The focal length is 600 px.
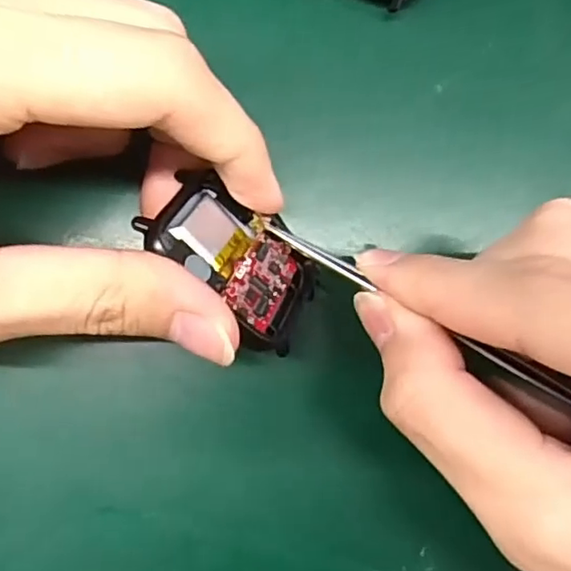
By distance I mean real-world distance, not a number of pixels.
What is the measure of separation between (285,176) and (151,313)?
0.064 meters

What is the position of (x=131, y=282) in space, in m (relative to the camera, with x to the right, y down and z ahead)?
(-0.033, -0.001, 0.130)

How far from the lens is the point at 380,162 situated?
179 millimetres

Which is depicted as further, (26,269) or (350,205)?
(350,205)

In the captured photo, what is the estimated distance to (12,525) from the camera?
16.0cm

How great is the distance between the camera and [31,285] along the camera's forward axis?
125mm

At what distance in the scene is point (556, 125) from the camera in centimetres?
17.9

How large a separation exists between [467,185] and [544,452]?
0.267 feet

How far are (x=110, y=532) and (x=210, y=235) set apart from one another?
0.085 metres

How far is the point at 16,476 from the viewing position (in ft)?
0.525

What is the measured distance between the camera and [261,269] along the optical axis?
16.0cm

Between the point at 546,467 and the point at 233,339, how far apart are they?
0.072 metres

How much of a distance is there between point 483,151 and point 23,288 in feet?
0.426

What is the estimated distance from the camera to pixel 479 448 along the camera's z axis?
0.423 ft

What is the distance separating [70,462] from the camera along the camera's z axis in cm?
16.2

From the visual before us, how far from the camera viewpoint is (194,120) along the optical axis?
0.420 feet

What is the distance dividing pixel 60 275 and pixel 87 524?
7.5 cm

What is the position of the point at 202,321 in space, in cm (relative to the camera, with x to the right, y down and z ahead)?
(-1.8, 0.8, 13.4)

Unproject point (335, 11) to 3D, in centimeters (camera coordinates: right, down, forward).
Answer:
(1.5, -8.0, 17.7)

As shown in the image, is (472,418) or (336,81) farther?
(336,81)

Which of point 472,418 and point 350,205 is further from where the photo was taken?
point 350,205
